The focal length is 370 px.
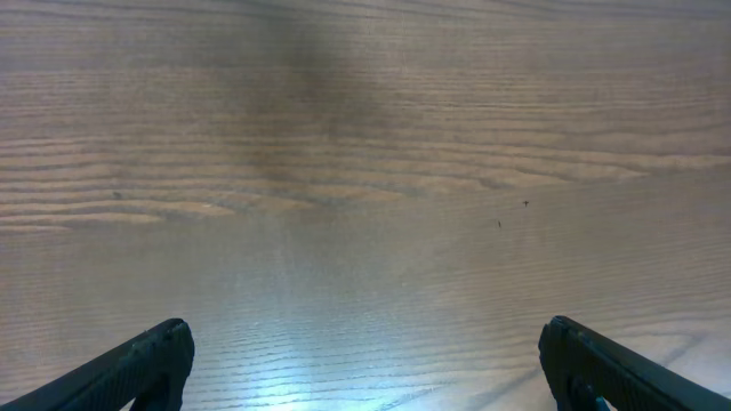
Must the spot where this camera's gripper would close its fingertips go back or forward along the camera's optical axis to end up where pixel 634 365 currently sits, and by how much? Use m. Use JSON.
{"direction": "back", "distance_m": 0.029}

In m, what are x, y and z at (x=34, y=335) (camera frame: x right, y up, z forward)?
(-0.270, -0.104, 0.297)

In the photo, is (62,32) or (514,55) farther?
(514,55)

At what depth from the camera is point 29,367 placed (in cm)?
29.4

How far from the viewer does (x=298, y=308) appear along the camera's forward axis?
1.097 feet

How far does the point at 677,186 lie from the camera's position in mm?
419

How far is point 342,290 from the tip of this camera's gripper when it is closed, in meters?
0.252

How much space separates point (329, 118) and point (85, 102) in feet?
0.714

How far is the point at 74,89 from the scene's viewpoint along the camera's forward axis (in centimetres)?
32.7

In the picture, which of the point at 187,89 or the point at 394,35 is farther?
the point at 394,35

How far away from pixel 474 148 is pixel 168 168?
0.295 metres

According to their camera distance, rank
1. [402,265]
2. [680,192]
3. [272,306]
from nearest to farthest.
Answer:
1. [272,306]
2. [402,265]
3. [680,192]

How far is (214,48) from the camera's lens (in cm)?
35.2

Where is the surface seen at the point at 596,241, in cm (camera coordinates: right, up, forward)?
(24.4, -3.8, 39.3)

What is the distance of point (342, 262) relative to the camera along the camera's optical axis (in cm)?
34.6

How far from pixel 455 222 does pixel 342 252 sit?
11.6 centimetres

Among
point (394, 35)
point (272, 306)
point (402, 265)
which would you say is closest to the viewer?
point (272, 306)

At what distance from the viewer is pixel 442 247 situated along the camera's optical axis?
364 mm

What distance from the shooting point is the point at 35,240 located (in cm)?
30.7

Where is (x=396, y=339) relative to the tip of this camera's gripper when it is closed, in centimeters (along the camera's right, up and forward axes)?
(2.8, -9.1, 25.0)

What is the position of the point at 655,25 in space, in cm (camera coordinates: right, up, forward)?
(34.7, 21.9, 44.4)

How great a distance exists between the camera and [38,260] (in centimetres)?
30.5

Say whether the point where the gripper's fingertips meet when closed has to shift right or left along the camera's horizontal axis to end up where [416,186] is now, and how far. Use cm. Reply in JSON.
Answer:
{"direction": "right", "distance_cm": 4.8}

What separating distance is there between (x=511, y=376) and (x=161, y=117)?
41.1 centimetres

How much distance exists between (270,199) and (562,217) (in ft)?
0.984

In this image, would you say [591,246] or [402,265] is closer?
[402,265]

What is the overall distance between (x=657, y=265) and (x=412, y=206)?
0.926 ft
